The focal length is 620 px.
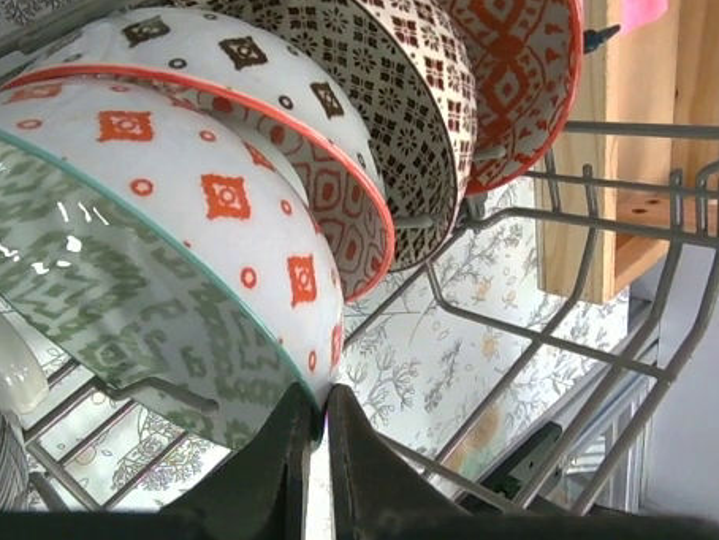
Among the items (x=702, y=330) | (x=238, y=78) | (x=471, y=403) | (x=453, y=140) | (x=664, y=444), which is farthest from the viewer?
(x=664, y=444)

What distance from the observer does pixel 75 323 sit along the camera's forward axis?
19.0 centimetres

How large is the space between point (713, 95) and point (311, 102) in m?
0.54

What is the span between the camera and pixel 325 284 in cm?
13.2

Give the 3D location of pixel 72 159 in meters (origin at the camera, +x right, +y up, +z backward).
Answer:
(-0.050, 0.019, -0.105)

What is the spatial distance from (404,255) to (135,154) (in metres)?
0.12

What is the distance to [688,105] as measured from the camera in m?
0.57

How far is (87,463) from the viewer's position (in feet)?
0.83

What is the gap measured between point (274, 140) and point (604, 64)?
1.019 ft

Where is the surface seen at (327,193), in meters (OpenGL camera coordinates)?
(-0.009, 0.019, -0.160)

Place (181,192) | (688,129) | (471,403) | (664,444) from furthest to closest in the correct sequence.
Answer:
(664,444) > (471,403) > (688,129) > (181,192)

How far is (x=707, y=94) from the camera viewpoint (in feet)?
1.84

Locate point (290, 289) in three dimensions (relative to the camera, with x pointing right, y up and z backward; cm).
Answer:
(-1.4, -0.4, -12.2)

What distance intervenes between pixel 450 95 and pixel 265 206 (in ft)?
0.23

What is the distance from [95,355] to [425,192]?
0.12 m

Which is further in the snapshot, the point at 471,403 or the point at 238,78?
the point at 471,403

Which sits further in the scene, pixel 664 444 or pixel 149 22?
pixel 664 444

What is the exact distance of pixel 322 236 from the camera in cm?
13.9

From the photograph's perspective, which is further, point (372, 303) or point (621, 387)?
point (621, 387)

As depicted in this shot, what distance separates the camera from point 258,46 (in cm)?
14.1

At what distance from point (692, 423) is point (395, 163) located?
0.66 meters

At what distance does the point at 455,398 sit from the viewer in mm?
438

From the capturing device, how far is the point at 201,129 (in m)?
0.12
